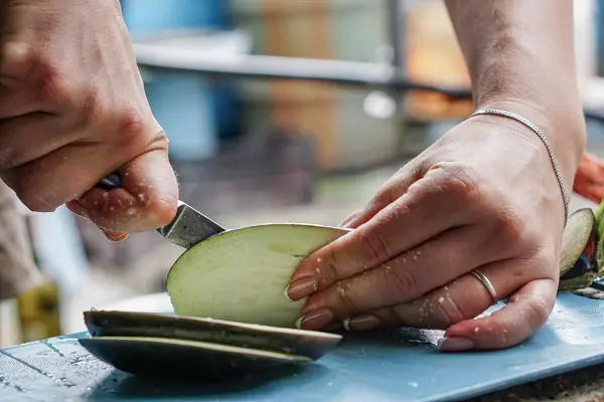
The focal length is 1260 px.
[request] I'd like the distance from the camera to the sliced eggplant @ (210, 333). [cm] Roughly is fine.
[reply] Approximately 50 centimeters.
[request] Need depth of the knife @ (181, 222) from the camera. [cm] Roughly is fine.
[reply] Approximately 58 centimeters.
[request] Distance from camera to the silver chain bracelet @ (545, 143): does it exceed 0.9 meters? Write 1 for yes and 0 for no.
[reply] 0
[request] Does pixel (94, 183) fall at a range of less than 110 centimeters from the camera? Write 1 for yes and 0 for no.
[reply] 1
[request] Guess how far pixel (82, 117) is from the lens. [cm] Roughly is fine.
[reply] Approximately 54 centimeters.
